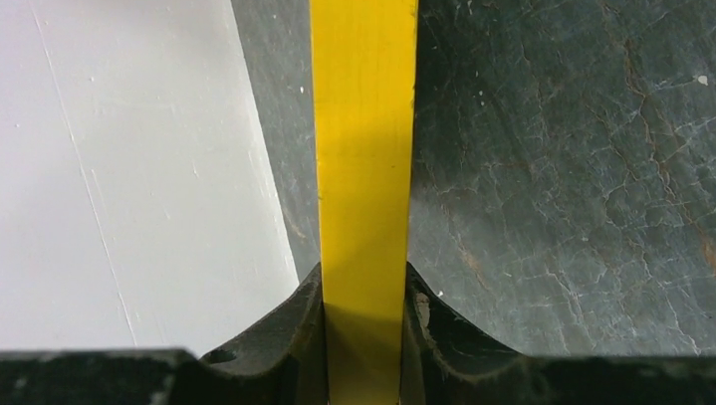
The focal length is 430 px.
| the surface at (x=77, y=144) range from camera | 21.8 in |
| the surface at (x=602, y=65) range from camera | 9.2 in |
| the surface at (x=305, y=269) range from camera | 25.1 in |
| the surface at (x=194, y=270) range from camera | 24.3 in |
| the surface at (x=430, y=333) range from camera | 3.6 in |
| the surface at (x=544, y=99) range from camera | 10.5 in |
